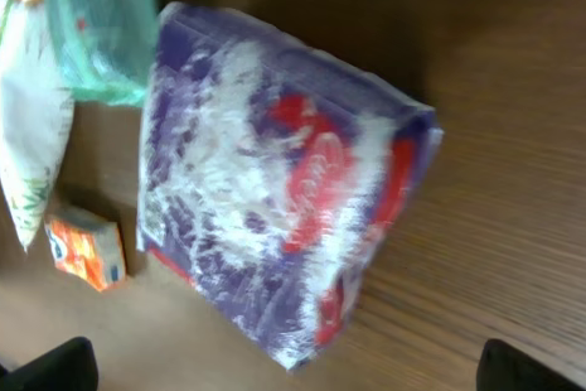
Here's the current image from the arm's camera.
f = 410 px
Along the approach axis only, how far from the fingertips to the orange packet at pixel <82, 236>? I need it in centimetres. Approximately 19.1 centimetres.
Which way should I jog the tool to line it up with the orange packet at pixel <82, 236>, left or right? Left for the orange packet at pixel <82, 236>.
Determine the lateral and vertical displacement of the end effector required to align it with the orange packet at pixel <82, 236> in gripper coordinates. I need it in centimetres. It's 14.8 centimetres left and 6.9 centimetres down.
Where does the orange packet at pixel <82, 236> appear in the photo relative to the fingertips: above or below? The orange packet at pixel <82, 236> appears above the fingertips in the photo.
